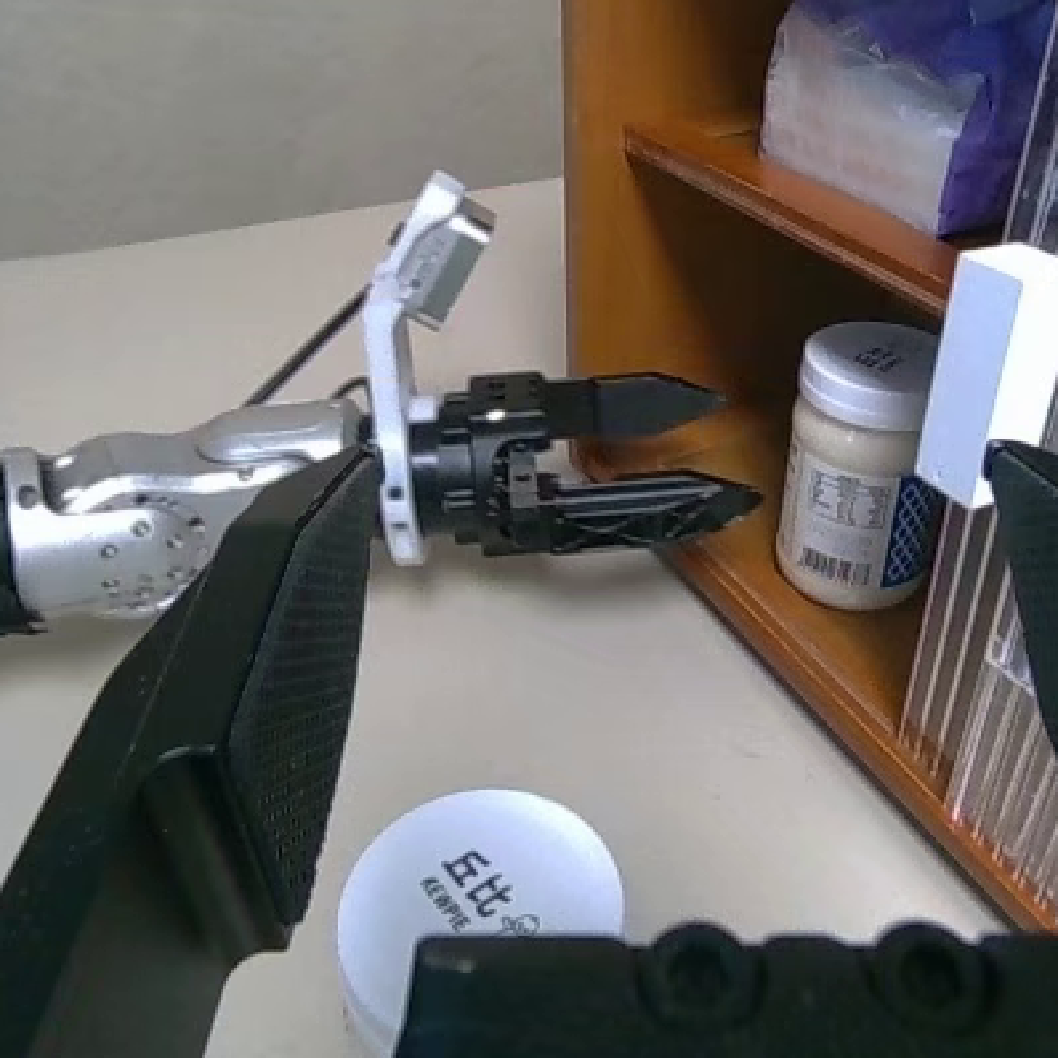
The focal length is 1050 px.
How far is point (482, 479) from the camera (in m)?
0.34
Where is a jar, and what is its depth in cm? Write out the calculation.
Pixel: (859, 519)
Endpoints: (848, 607), (885, 324)
Apparent span = sqrt((885 - 848)**2 + (607 - 324)**2) = 285 px
Physical span ~ 8.9 cm
Distance from the camera = focal length * physical span / apparent span = 1050 * 8.9 / 285 = 32.8 cm
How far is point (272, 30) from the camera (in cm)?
88.8
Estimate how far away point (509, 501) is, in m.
0.34
